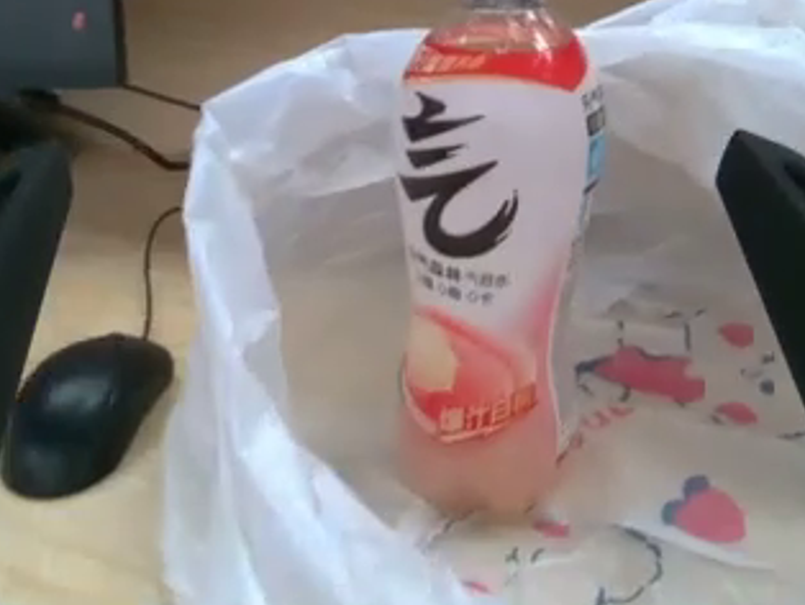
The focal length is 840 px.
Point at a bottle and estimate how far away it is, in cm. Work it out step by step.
Location: (501, 132)
Endpoints: (401, 212), (585, 212)
Apparent size = 585 - 401 = 184 px
Physical size ≈ 5.8 cm
Depth = focal length * physical size / apparent size = 840 * 5.8 / 184 = 26.5 cm
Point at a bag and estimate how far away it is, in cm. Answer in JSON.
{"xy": [688, 529], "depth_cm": 30.4}
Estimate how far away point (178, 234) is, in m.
0.529
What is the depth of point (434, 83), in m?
0.250
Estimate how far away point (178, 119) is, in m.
0.615
